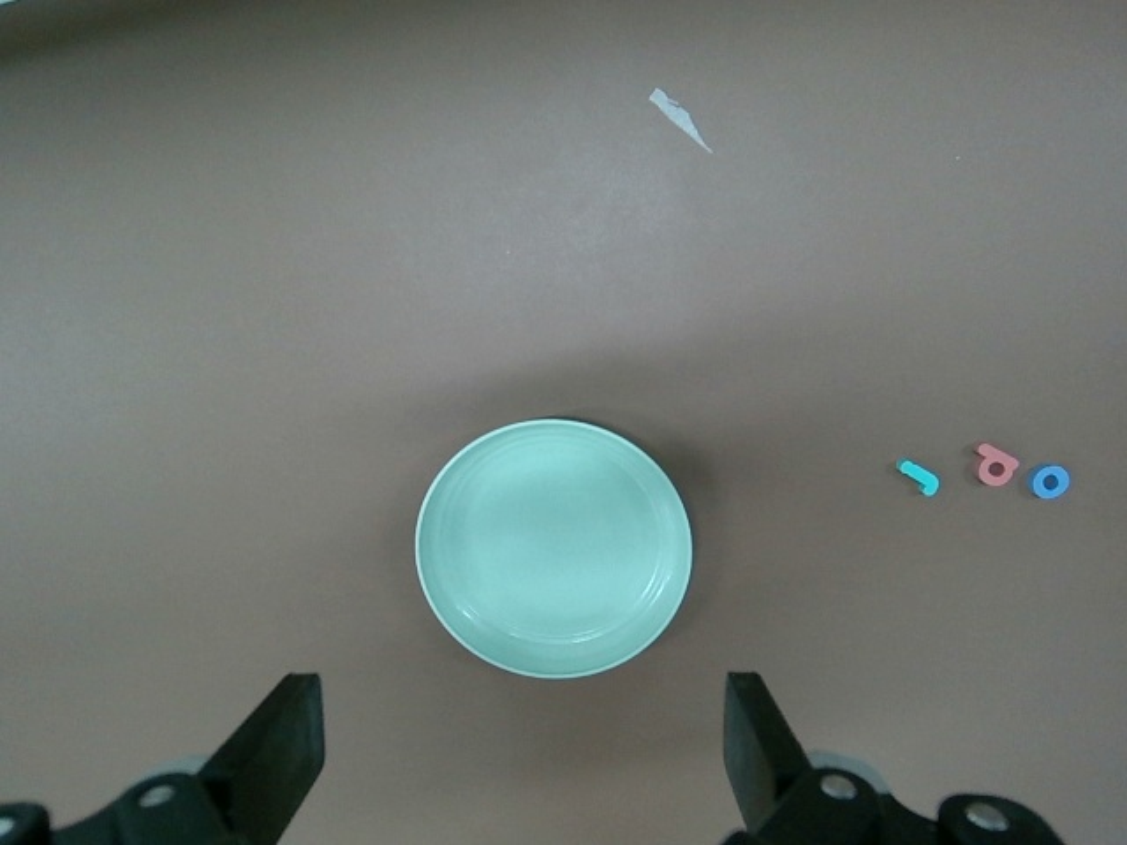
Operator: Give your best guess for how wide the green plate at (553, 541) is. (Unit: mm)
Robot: 195 mm, roughly.
